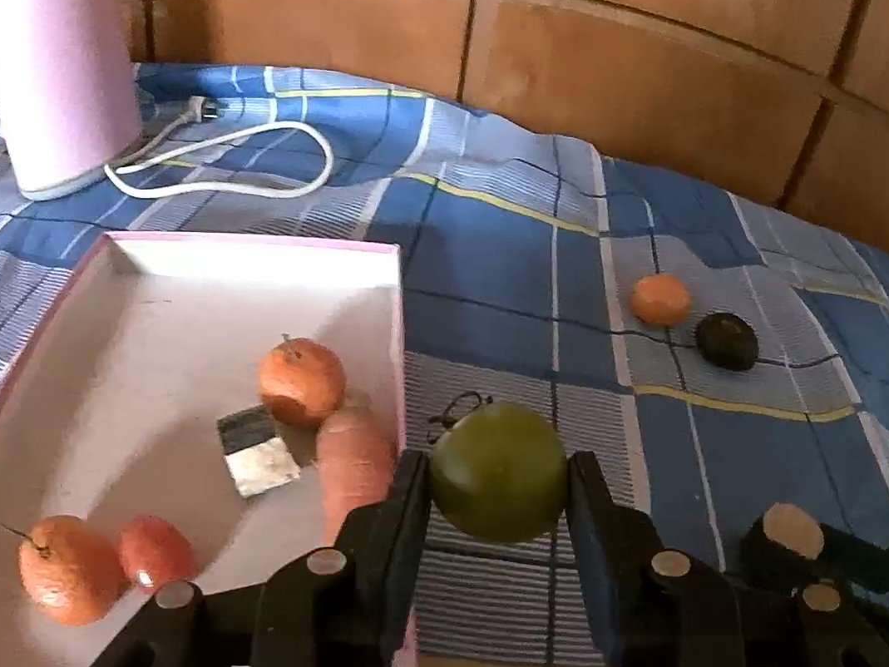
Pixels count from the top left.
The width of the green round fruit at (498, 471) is 3.1 centimeters.
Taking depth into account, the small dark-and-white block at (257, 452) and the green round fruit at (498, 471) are 10.6 centimeters apart.
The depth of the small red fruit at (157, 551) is 13.0 centimeters.
